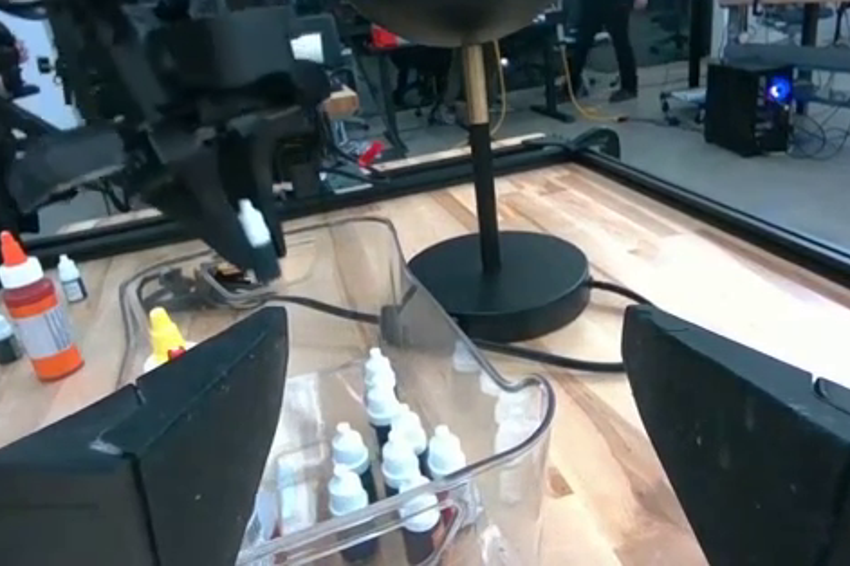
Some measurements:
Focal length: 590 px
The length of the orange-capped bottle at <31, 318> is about 120 millimetres.
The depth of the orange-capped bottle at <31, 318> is 441 millimetres.
